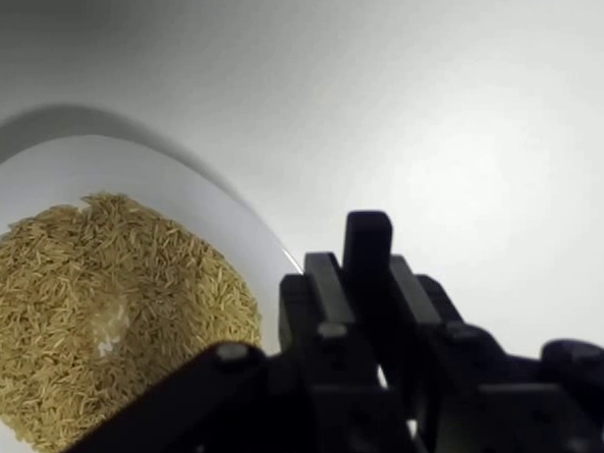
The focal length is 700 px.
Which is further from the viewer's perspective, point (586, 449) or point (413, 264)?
point (413, 264)

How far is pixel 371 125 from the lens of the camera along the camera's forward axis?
37.0 cm

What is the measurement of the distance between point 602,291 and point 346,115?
0.575 feet

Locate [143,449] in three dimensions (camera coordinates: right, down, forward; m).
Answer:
(-0.023, 0.032, 0.097)

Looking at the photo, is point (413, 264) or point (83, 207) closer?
point (83, 207)

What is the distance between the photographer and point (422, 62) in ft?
1.196

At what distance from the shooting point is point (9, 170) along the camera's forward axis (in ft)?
1.065

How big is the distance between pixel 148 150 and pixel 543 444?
267 millimetres

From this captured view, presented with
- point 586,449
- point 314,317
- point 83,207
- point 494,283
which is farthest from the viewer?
point 494,283

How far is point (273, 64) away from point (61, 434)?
0.745 feet

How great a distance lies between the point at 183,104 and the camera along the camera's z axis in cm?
35.5

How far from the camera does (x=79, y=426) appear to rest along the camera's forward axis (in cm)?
36.9

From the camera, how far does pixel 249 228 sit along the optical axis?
0.355m

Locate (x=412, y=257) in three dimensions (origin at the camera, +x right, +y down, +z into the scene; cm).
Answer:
(5.9, 1.7, 39.0)

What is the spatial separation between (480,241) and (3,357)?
0.266 metres

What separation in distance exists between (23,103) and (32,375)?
145 mm

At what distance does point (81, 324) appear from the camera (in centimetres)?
36.9

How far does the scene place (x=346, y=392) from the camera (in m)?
0.104

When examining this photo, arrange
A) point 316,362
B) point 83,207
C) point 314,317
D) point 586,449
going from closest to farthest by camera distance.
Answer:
point 586,449
point 316,362
point 314,317
point 83,207

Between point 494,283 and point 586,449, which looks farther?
point 494,283

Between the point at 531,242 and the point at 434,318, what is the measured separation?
0.278 metres

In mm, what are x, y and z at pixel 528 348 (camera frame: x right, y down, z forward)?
(126, 69, 412)

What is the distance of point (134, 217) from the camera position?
35.2cm
